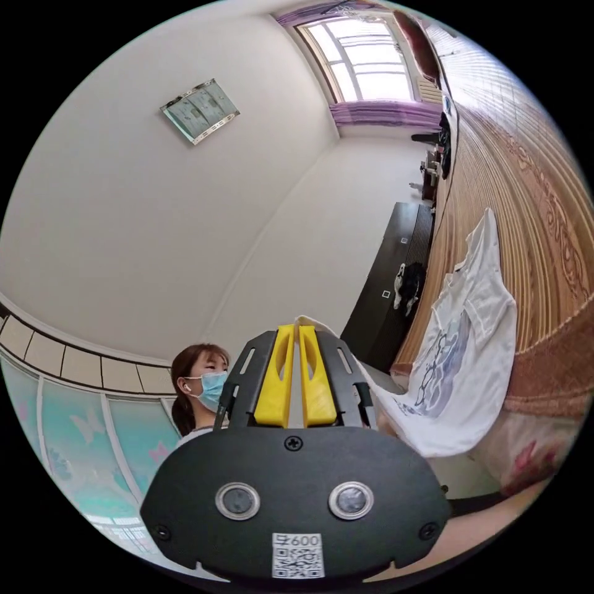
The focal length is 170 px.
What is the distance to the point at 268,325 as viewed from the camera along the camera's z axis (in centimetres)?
225.9

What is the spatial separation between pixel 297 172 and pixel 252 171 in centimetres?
100.7

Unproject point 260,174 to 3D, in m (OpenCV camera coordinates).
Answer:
(-0.524, -1.992, 2.229)

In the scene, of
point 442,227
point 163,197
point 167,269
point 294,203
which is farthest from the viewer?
point 294,203

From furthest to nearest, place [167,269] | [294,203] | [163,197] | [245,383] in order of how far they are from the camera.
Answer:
[294,203] → [167,269] → [163,197] → [245,383]

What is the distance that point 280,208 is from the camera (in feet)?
9.233

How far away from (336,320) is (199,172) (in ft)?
8.112

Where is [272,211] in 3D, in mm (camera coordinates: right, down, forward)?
(-371, -1593, 2739)

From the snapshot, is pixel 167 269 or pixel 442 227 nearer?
pixel 442 227

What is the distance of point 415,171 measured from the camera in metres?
1.957

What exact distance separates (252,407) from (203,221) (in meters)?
2.527

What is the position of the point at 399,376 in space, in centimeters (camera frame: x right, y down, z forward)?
(66.1, 45.2, 92.9)

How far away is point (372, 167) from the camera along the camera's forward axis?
2313 millimetres

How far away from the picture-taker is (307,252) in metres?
2.356

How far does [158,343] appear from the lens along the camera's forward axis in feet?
6.798

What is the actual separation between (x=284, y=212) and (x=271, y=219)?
26.1 cm

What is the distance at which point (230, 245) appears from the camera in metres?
2.453

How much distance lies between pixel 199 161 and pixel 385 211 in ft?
8.306

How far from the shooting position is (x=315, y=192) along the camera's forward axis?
261.9 centimetres

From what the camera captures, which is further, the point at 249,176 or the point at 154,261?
the point at 249,176

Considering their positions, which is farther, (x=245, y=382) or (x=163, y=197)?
(x=163, y=197)

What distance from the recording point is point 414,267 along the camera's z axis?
3.970 ft

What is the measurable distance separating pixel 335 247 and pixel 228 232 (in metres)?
1.537
